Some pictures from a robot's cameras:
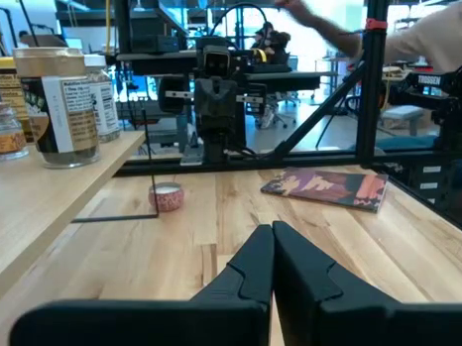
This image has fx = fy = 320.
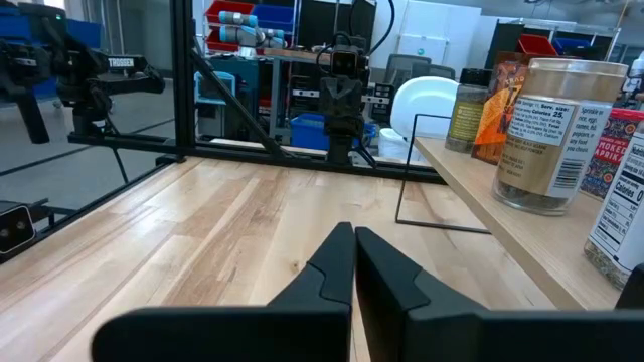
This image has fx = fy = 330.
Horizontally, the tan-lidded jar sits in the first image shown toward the left.
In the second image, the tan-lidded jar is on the right.
